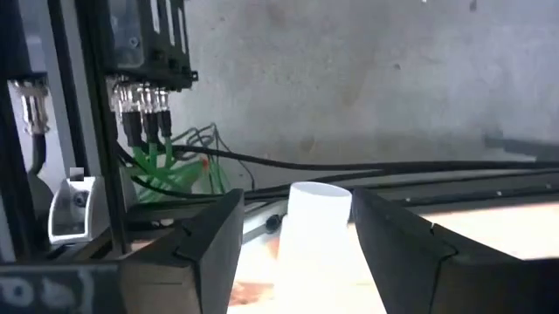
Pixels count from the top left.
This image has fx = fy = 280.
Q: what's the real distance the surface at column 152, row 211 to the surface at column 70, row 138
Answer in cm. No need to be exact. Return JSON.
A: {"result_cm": 7}
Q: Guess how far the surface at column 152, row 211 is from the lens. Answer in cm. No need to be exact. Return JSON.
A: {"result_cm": 19}
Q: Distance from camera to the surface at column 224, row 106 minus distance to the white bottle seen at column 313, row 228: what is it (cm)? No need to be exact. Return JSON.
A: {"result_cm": 87}
